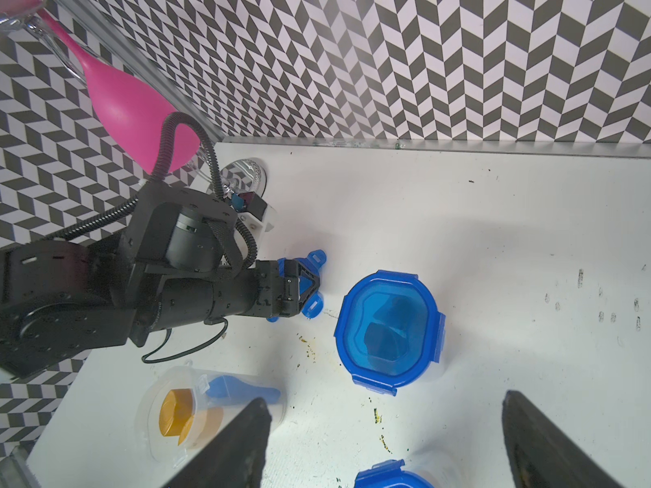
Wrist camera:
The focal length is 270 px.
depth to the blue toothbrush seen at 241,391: 326 millimeters
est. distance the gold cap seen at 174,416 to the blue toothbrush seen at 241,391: 64 millimeters
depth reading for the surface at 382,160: 477 millimeters
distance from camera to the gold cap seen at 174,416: 305 millimeters
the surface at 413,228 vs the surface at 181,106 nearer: the surface at 413,228
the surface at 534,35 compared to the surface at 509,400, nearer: the surface at 509,400
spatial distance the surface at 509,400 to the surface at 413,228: 330 millimeters
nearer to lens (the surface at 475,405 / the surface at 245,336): the surface at 475,405
